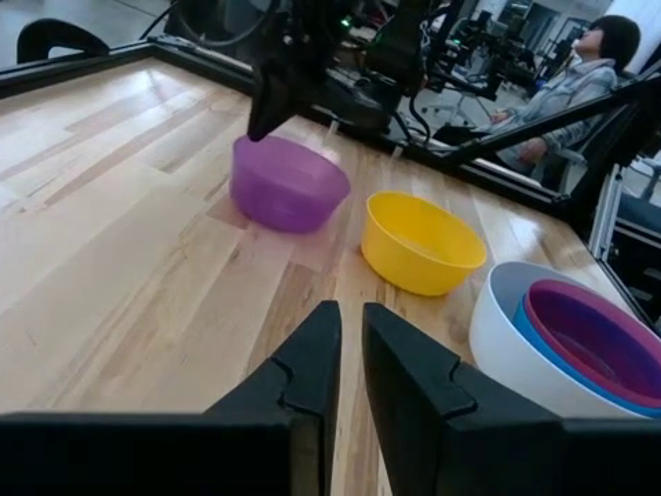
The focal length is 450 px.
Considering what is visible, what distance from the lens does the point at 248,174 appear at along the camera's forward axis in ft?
1.269

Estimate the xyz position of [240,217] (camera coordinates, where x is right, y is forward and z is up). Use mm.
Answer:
(-82, 401, 28)

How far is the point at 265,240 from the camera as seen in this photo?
15.12 inches

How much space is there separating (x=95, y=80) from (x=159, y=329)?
42.5cm

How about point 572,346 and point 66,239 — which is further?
point 572,346

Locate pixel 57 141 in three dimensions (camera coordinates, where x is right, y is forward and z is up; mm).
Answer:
(-245, 388, 96)

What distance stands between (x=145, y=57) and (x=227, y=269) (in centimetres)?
53.4

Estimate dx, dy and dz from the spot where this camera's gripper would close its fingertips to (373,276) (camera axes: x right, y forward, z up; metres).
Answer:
(0.033, 0.296, -0.005)

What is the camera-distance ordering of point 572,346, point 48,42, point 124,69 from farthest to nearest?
point 124,69, point 48,42, point 572,346

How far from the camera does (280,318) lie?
0.310 m

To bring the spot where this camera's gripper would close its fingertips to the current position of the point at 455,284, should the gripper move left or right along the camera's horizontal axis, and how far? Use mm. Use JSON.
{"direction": "right", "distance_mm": 105}

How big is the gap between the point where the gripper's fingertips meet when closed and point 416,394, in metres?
0.042

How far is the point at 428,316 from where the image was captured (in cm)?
38.9

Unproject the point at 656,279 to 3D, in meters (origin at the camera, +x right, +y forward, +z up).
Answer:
(0.627, 0.874, -0.060)

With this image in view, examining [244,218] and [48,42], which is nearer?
[244,218]

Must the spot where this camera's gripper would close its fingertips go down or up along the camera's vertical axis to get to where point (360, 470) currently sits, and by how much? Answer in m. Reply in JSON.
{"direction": "down", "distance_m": 0.100}

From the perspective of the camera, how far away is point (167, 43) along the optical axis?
74.9cm

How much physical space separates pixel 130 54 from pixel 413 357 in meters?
0.725

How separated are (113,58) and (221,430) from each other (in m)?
0.704

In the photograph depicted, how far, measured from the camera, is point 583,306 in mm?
396

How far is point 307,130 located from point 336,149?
2.54 inches

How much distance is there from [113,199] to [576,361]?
0.358 metres

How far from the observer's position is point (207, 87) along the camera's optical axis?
0.683 metres

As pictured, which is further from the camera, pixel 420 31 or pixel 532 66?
pixel 532 66

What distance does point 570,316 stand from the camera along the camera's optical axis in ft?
1.302

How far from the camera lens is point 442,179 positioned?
753 mm

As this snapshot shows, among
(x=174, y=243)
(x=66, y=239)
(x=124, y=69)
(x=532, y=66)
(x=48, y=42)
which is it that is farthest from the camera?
(x=532, y=66)
